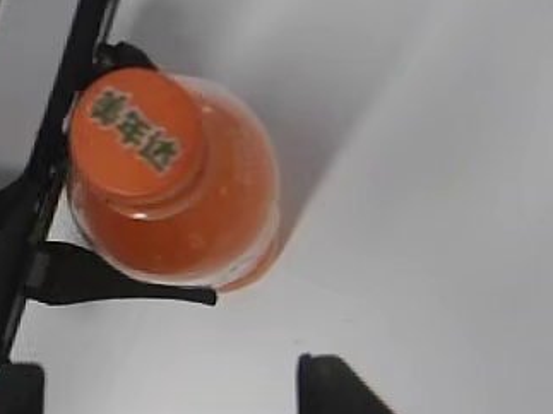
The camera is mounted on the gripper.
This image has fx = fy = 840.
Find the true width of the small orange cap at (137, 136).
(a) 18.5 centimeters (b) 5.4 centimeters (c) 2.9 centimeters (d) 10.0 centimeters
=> c
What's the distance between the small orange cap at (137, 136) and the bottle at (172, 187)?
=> 1.3 centimeters
